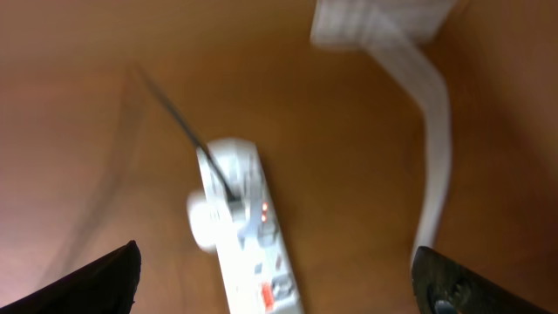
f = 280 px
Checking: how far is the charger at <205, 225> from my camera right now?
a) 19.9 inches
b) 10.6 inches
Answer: b
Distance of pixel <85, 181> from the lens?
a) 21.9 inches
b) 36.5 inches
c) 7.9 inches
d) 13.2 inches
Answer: d
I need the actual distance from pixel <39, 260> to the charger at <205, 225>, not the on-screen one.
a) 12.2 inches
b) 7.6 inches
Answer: b
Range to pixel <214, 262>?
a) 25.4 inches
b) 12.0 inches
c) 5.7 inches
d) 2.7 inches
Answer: b
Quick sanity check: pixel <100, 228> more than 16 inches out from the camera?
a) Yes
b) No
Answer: b
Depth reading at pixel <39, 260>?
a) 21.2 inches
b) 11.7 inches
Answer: b
